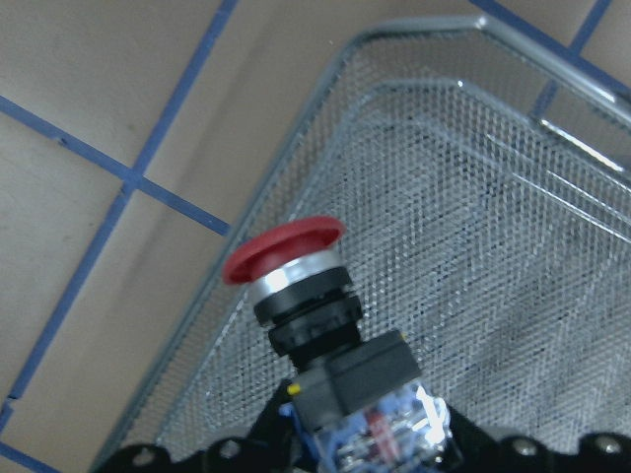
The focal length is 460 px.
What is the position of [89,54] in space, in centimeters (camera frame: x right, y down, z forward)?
(-16.5, -12.7, 32.3)

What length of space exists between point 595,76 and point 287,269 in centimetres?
31.0

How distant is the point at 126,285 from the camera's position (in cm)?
34.0

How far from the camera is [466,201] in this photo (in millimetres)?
309

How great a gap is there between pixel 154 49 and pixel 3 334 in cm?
24.1

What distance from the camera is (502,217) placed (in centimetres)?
30.9

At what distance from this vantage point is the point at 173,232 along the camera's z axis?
13.27 inches

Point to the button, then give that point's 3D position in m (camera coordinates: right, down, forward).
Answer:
(297, 286), at (-0.008, 0.017, 0.145)

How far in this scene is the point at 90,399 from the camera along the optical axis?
0.349 meters

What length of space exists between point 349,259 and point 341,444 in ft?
0.633

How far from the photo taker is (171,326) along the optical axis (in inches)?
13.46

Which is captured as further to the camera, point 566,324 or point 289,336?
point 566,324

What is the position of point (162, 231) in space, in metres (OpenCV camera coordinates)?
(-0.118, -0.002, 0.337)

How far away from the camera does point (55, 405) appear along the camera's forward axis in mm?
349

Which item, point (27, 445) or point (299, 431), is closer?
point (299, 431)

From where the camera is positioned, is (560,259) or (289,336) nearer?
(289,336)

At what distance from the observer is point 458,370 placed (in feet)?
1.044

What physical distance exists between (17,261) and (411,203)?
0.291 metres
